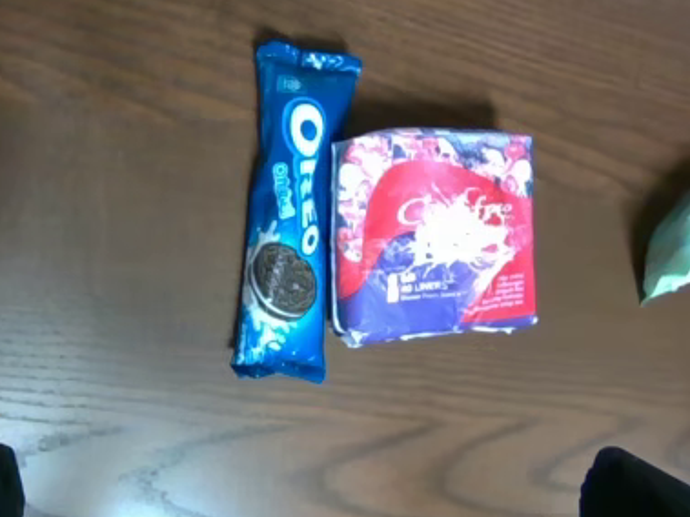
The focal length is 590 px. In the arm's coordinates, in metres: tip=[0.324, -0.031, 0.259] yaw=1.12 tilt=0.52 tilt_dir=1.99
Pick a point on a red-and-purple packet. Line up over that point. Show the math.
Red-and-purple packet: pixel (432, 186)
Where the gripper would land: (138, 299)
Gap right in the picture ≈ 0.157 m
Gap up in the picture ≈ 0.066 m
Picture right, in the arm's axes = (cos(yaw), sin(yaw)) = (cos(1.12), sin(1.12)) = (0.436, 0.900)
Picture up, in the arm's axes = (-sin(yaw), cos(yaw)) = (-0.900, 0.436)
Move = gap right * picture right + gap up * picture up = 0.157 * (0.436, 0.900) + 0.066 * (-0.900, 0.436) = (0.009, 0.170) m
Target = tip + move = (0.324, -0.031) + (0.009, 0.170) = (0.333, 0.139) m
Length of the move = sqrt(0.009^2 + 0.170^2) = 0.170 m
Lined up before the move (within 0.02 m)? 0.170 >= 0.02, so no
